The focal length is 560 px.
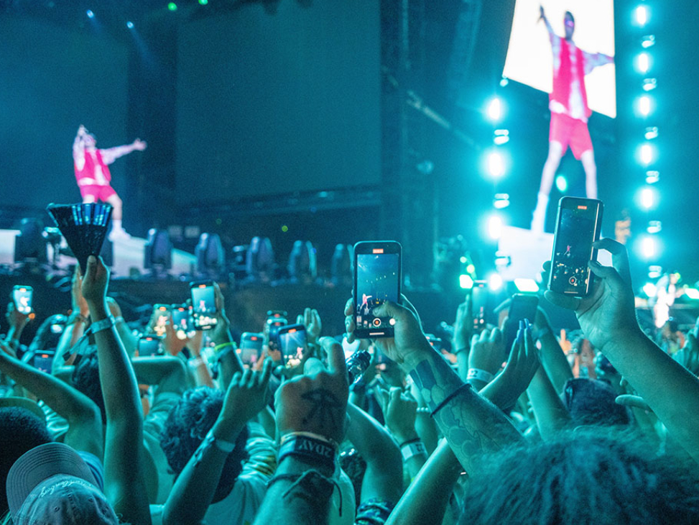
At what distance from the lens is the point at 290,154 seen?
13.2 metres

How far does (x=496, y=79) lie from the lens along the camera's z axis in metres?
10.1

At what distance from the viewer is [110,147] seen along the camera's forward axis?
13926 millimetres

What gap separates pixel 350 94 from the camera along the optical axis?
1208 cm

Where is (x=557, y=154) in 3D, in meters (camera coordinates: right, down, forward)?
(4.12, -2.13, 11.10)

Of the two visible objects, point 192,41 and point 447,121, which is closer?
point 447,121

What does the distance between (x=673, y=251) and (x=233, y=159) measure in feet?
35.4

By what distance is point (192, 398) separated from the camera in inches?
79.7

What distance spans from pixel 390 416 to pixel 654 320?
28.4 ft

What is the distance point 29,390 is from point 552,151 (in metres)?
10.8

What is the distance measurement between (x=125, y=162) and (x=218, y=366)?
13180 millimetres

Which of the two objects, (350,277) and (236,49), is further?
(236,49)

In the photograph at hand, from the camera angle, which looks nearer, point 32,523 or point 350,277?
point 32,523

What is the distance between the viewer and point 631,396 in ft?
5.57

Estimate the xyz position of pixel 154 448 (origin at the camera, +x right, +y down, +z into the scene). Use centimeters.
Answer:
(-84, 80, 244)

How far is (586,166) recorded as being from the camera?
11386 millimetres

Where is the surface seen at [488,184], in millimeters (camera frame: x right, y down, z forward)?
(2556, -1428, 10274)

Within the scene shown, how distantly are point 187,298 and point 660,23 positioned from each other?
450 inches

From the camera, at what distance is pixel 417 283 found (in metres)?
10.6

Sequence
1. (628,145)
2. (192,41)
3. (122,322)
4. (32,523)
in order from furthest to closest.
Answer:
(192,41) > (628,145) > (122,322) > (32,523)

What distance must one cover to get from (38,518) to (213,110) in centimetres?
1412

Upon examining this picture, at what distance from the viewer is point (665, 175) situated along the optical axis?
42.2ft

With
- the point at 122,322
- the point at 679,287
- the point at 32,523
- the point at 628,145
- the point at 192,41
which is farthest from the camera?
the point at 192,41
